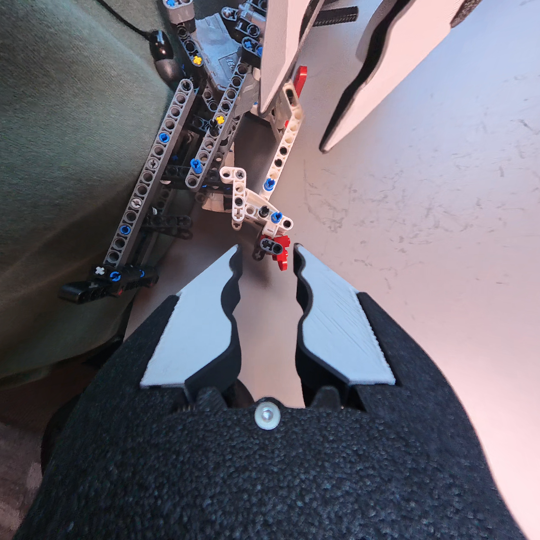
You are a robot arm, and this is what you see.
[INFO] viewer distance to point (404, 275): 17.1 centimetres.
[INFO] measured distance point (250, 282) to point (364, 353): 12.5 centimetres.
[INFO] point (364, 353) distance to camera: 7.0 centimetres.
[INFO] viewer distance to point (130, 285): 13.8 centimetres.
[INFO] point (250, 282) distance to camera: 18.6 centimetres.
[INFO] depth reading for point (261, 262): 18.6 centimetres.
